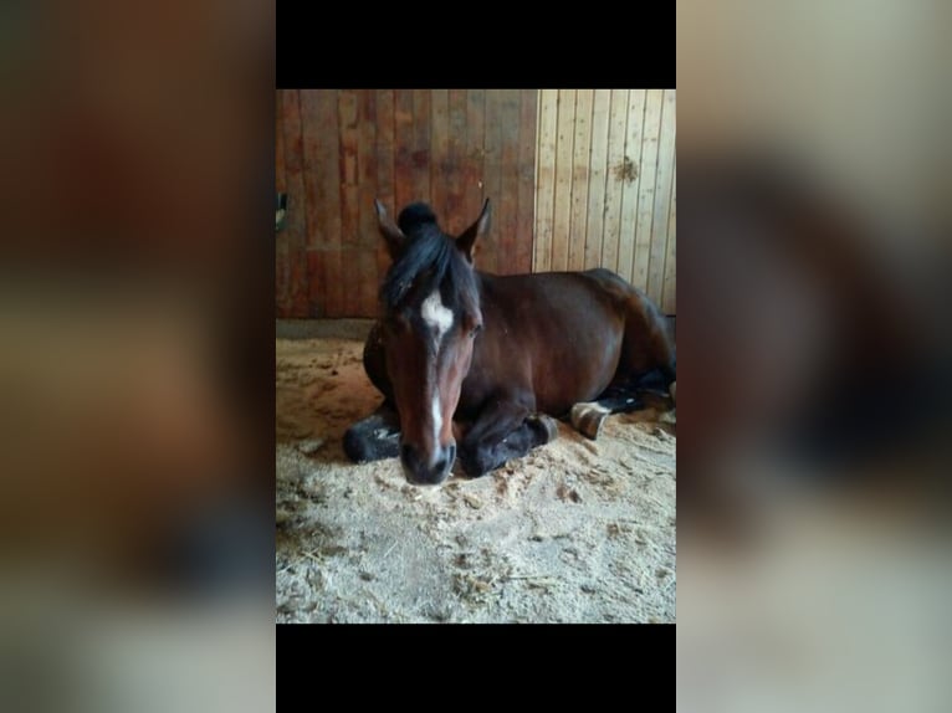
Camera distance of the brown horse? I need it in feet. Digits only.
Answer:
8.2
